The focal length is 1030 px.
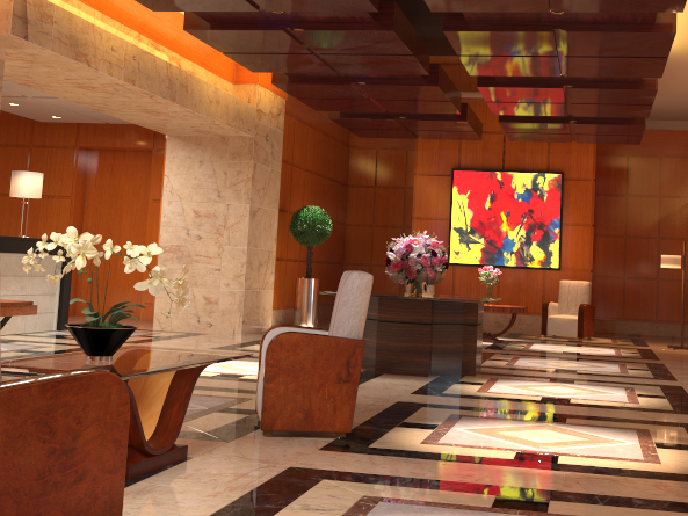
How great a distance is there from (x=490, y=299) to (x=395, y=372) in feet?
3.84

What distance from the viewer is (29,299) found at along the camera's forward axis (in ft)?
41.7

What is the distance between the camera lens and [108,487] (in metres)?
3.52

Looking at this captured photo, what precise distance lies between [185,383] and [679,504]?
2.43 m

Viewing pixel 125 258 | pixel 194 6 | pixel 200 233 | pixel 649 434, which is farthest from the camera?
pixel 200 233

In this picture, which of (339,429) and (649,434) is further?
(649,434)

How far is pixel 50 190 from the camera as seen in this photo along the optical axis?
652 inches

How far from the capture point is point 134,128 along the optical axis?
53.3ft

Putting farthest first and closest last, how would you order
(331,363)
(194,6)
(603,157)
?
(603,157) > (194,6) > (331,363)

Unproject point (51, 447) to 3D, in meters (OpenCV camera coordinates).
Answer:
(-0.90, 0.58, 3.31)

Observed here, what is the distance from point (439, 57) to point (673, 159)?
270 inches

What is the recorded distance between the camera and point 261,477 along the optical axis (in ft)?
16.0

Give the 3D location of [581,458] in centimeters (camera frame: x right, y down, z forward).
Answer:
(131, 110, 573)

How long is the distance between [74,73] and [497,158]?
32.0 ft

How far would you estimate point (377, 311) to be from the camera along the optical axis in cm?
1010

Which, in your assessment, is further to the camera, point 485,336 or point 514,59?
point 485,336

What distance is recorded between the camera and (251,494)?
14.8 feet

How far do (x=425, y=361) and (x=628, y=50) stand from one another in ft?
12.0

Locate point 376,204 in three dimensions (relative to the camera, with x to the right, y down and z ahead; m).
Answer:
(0.67, -1.09, 20.99)

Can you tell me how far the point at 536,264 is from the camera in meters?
18.0

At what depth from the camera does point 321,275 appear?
19555 millimetres

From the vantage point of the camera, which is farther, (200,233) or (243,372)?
(200,233)

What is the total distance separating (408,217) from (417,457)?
15424 mm
